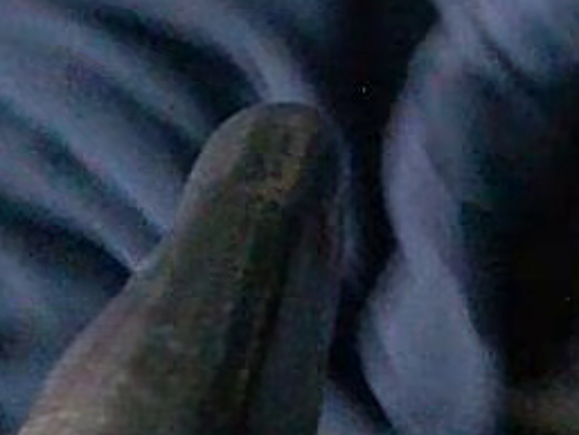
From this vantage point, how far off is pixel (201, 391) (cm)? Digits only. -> 6.2
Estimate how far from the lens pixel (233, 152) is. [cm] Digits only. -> 8.7
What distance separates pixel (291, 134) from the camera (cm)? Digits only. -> 8.9
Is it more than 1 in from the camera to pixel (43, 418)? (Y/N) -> Y
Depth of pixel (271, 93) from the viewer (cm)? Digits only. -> 13.8
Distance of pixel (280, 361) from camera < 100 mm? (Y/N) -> Y
